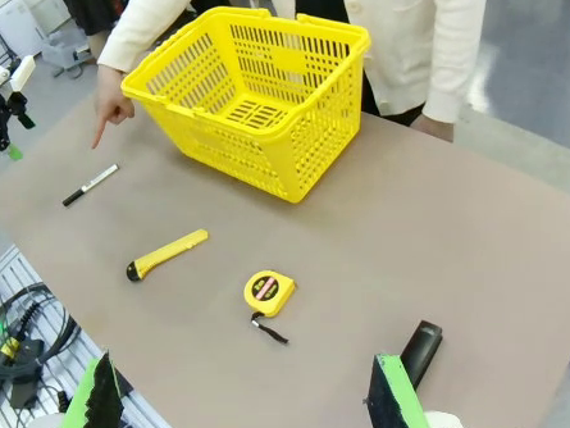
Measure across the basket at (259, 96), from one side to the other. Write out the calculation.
Actual size ≈ 27.9 cm
Edge pixels: (214, 168), (280, 18)
Apparent size = sqrt((280 - 214)^2 + (168 - 18)^2) = 164 px
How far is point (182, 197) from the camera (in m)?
0.812
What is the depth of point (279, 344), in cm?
59.3
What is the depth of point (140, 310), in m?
0.695
